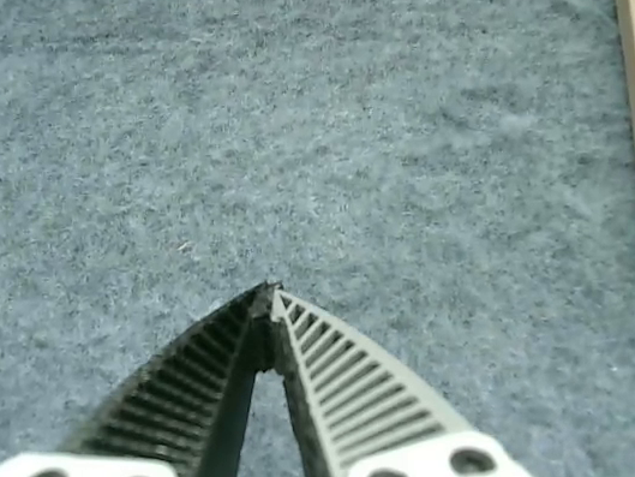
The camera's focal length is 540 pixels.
### Report the depth value at the point at (298, 19). Report lengths in centimeters. A rough figure will do. Return JSON.
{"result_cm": 18}

### Report the depth value at the point at (604, 239). Report lengths in centimeters. A rough figure will do. Return JSON.
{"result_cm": 15}

### What distance is the point at (513, 243) from the camera at? Report lengths in centimeters. A rough figure will do. Return JSON.
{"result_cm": 15}

### How far do you reckon the point at (258, 93) is from the point at (513, 243)? Report lengths in centimeters. A rough figure will do. Return JSON.
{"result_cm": 9}

### Looking at this photo, what's the depth of the point at (258, 93)? Report lengths in centimeters. A rough figure will do. Return JSON.
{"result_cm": 18}

### Now determine: the point at (155, 89) or the point at (592, 266), which is farther from the camera? Return JSON.
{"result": "point at (155, 89)"}

